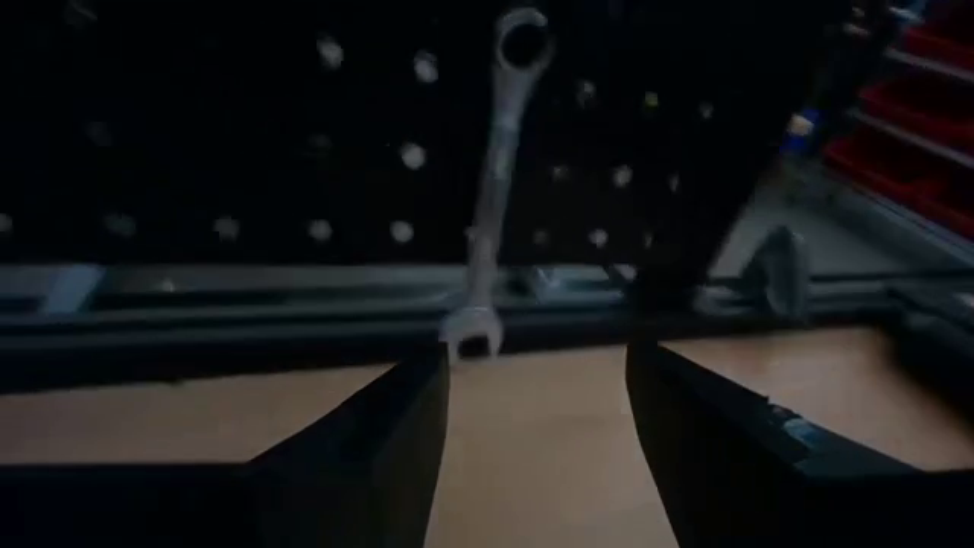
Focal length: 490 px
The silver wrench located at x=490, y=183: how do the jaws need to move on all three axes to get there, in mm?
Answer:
left: 10 mm, then up: 23 mm, then forward: 109 mm
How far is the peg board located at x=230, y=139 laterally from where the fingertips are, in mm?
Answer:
left: 100 mm
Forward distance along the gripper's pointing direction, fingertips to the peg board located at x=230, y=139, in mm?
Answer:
~77 mm
